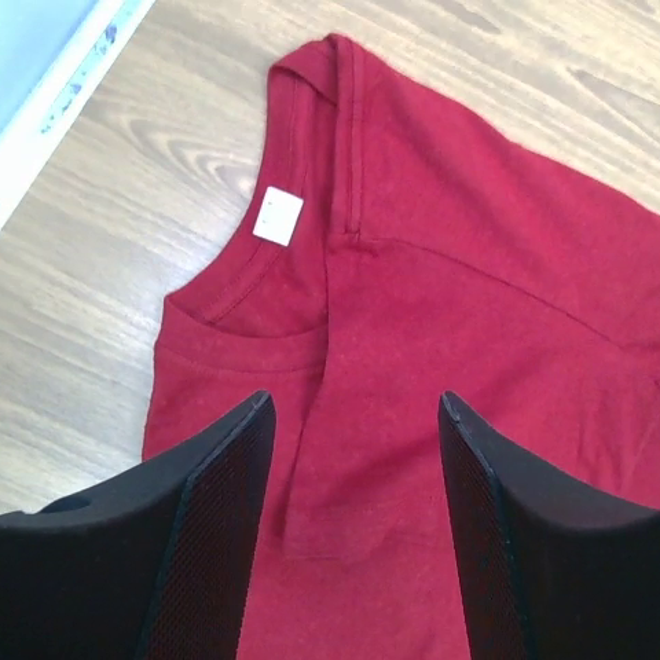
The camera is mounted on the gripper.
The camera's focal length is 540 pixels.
Operator: Cropping away the half of the image with the part of the red cloth seen at <457, 261>, which half would be kept, right or left?
Robot: Left
Operator: If someone accidentally deleted half the image and the part of the red cloth seen at <457, 261> vanished, which half went, right or left?
Robot: Right
